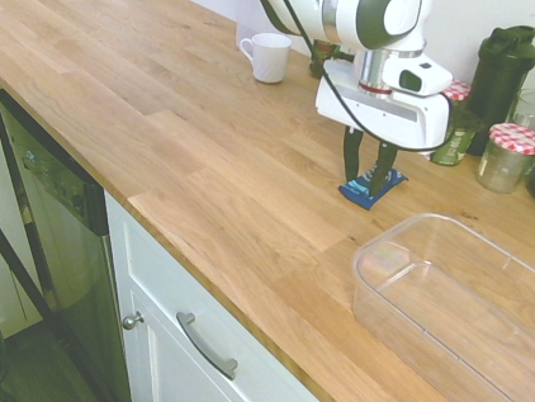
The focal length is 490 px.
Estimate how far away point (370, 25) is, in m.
0.529
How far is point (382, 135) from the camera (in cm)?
68.2
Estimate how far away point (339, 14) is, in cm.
53.6
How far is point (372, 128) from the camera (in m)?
0.691
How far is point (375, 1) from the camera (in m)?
0.517
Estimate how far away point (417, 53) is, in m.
0.628
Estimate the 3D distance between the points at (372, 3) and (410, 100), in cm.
15.2
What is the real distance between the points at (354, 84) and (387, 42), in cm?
13.7
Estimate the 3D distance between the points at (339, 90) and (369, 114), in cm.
6.3
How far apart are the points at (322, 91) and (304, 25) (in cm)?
16.3
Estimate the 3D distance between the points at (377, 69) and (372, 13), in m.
0.116
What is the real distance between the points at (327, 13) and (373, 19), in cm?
5.3
